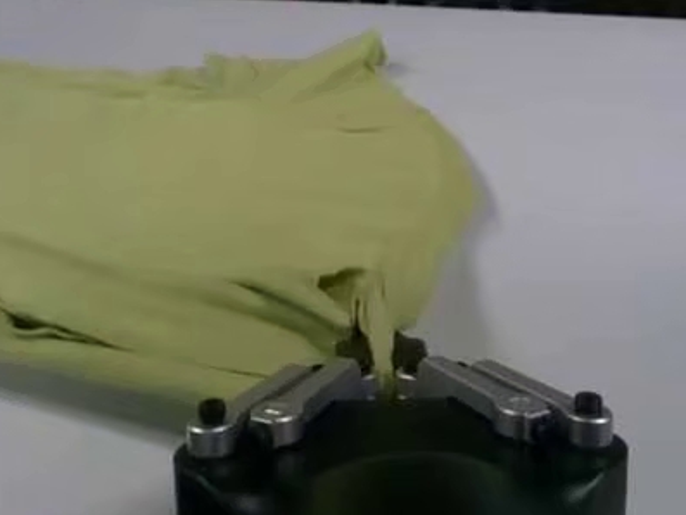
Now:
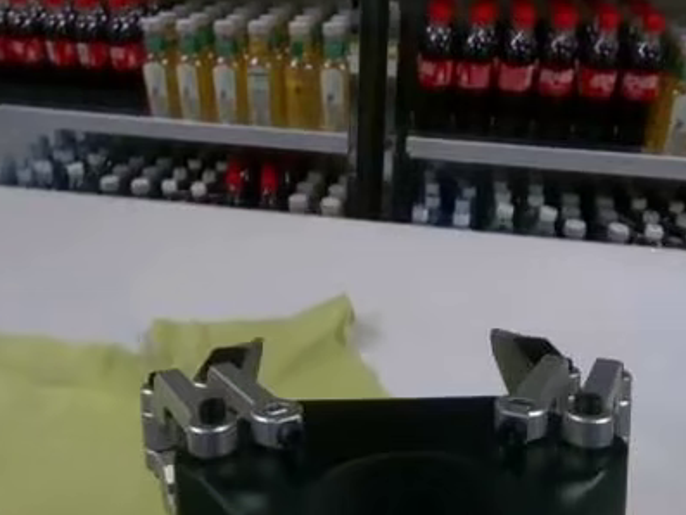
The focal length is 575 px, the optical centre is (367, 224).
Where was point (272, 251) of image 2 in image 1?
[287, 28]
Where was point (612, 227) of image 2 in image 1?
hidden
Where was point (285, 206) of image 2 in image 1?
hidden
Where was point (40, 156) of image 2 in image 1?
hidden
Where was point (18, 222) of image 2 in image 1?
[37, 15]
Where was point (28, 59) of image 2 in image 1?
out of view
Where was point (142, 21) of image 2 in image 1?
out of view
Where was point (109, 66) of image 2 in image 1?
out of view
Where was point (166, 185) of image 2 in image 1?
hidden
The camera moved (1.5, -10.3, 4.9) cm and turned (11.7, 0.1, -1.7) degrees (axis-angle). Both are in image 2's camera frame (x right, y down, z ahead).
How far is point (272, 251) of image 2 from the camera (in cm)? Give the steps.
Same point in image 1: (287, 28)
Lens distortion: small
Corrected for the turn = (287, 28) rotated by (-11.7, -0.1, 1.7) degrees = (294, 150)
Parallax in y = 150 - 251 = -101 px
Pixels from centre = 150 - 224 = -74 px
Depth = (focal length * move down - pixels from centre * move ahead) / parallax = (575 * (-10.3) - (-74) * 4.9) / (-101) = (-5922.5 - (-362.6)) / (-101) = -5559.9 / (-101) = 55.0 cm
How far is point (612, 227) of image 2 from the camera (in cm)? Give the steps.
Same point in image 1: hidden, so can't triangulate
Depth by eye ≈ 110.5 cm
